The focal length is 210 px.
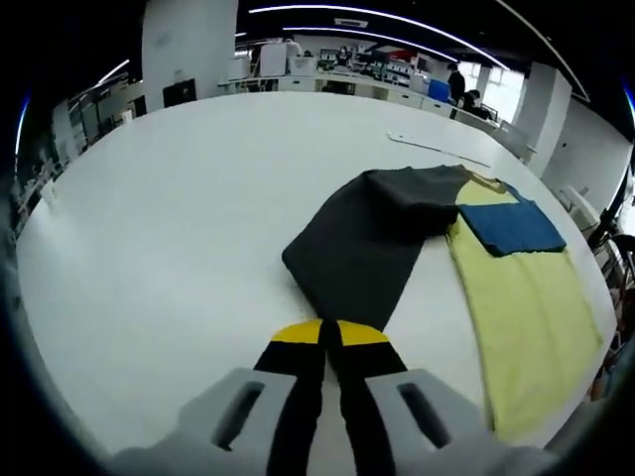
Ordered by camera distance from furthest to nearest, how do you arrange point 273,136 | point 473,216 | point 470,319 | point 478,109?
point 478,109
point 273,136
point 473,216
point 470,319

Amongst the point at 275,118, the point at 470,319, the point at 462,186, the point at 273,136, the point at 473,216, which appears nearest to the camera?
the point at 470,319

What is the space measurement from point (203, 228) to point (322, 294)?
0.472ft

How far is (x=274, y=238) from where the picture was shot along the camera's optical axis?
191 millimetres

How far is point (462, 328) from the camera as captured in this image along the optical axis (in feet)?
0.439

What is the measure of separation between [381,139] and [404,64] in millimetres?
5778

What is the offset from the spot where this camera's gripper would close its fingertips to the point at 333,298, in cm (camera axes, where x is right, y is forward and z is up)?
(0.7, 1.6, 0.6)

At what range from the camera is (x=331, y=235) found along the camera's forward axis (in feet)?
0.598

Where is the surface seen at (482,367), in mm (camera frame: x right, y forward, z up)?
(124, 106, -106)

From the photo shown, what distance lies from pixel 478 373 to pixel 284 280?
0.178m

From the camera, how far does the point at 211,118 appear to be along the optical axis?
0.523 meters

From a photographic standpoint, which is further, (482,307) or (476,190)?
(476,190)

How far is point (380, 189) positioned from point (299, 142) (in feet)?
0.753

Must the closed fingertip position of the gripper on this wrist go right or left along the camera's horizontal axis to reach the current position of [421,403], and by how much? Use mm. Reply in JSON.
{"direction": "right", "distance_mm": 31}

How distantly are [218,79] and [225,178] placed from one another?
2.623 metres

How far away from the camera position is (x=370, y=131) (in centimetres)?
44.4

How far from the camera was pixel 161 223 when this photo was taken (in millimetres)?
192

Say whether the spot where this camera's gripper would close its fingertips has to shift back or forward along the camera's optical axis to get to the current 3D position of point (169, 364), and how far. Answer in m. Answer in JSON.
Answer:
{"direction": "back", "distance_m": 0.029}

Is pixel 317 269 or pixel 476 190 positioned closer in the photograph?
pixel 317 269

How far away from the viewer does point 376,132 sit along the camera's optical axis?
0.446 meters

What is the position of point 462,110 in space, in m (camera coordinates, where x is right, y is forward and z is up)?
(1.617, 1.776, 1.482)

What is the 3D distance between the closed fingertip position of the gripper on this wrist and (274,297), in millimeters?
45

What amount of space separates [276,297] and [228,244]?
7.3cm

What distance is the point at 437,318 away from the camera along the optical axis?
14.2cm

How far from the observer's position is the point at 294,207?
0.740 ft

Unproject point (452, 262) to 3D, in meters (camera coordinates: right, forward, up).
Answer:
(0.127, 0.183, -0.028)

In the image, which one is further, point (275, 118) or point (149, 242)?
point (275, 118)
